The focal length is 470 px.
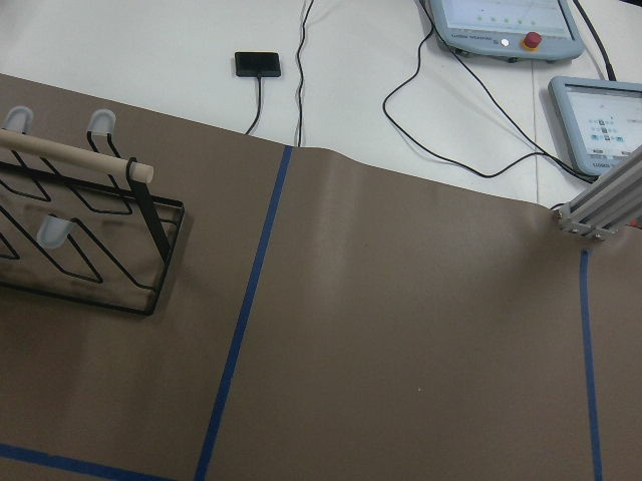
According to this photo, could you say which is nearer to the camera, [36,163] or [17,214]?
[17,214]

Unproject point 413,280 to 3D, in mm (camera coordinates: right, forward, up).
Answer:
(108, 545, -44)

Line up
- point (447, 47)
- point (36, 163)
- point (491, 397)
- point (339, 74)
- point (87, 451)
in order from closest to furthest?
point (87, 451) < point (491, 397) < point (36, 163) < point (339, 74) < point (447, 47)

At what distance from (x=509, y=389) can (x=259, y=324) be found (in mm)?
280

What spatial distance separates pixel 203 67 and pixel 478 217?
0.502m

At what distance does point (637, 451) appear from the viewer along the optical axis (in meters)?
0.500

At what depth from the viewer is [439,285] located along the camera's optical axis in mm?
547

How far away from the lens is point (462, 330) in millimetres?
528

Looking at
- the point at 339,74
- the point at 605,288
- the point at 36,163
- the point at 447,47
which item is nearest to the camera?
the point at 36,163

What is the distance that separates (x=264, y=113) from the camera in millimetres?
747

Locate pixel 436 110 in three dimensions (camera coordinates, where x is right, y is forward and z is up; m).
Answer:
(0.201, 0.810, 0.230)

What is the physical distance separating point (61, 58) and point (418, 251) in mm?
626

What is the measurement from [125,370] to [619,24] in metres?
1.155

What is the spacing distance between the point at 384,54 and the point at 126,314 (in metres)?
0.642

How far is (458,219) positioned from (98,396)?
1.471ft

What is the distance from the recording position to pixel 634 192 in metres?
0.516

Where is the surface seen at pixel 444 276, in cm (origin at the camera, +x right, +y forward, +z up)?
(14.7, 55.3, -4.0)

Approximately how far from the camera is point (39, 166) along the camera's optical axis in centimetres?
53.3

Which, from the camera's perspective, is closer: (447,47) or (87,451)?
(87,451)

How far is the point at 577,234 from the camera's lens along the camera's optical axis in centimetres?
60.4

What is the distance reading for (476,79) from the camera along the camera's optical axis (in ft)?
2.813

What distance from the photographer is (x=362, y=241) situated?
1.824ft

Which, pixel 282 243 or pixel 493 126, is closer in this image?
pixel 282 243
